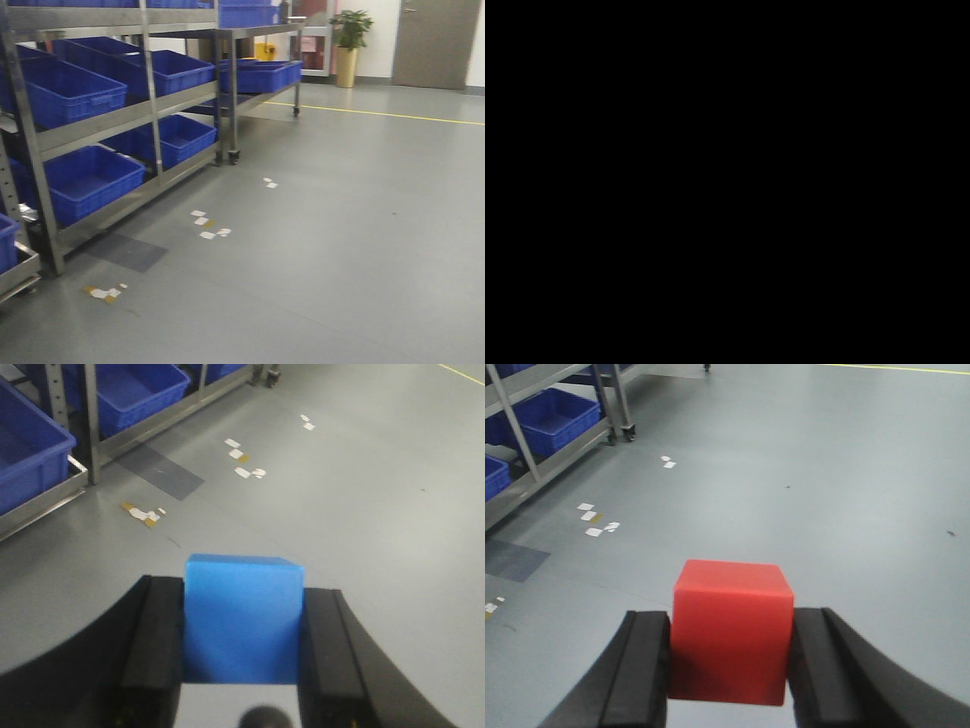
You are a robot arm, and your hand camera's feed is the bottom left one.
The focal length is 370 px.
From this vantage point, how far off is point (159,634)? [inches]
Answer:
3.6 in
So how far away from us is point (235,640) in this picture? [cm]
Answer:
11.6 cm
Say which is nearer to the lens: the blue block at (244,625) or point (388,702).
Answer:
point (388,702)
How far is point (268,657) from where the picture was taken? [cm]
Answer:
11.7 cm
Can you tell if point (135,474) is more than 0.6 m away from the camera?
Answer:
yes
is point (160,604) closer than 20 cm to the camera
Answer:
yes
